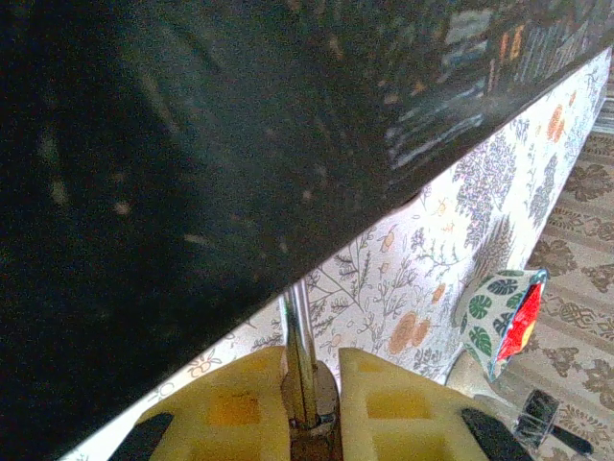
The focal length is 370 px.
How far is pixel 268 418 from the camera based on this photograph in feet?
0.207

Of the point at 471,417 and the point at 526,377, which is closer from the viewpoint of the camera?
the point at 471,417

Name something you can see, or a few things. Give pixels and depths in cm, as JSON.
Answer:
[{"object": "padlock", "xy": [309, 396], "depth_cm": 7.6}]

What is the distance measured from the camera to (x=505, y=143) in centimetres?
32.4

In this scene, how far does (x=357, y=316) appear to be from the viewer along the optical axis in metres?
0.236

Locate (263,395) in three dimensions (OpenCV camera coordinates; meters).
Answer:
(-0.009, 0.031, 0.071)

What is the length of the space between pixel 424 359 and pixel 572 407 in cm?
33.8

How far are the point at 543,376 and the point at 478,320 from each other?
323 millimetres

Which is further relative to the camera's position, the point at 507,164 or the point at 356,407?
the point at 507,164

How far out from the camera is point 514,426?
0.411 m

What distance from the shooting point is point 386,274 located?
0.244 meters

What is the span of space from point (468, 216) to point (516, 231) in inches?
7.46

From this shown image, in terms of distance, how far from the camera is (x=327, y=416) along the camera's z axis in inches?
2.89

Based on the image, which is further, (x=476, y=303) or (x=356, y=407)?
(x=476, y=303)

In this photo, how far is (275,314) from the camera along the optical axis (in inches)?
6.94

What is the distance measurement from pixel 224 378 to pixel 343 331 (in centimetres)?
16.2

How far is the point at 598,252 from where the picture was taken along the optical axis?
1.906ft

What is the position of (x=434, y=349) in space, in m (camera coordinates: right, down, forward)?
(0.127, 0.121, 0.381)
